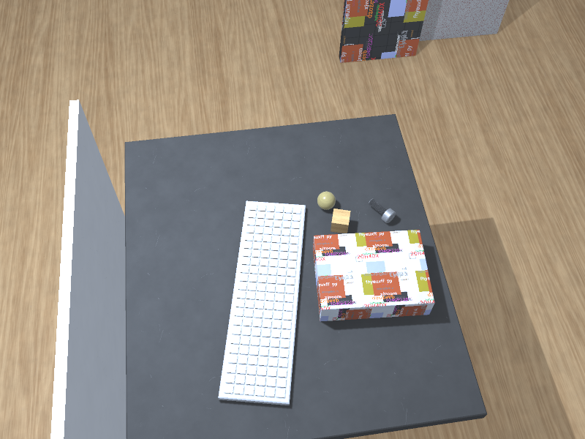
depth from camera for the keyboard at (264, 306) approx. 125 cm
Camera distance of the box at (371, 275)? approx. 124 cm
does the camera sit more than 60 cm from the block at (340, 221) yes
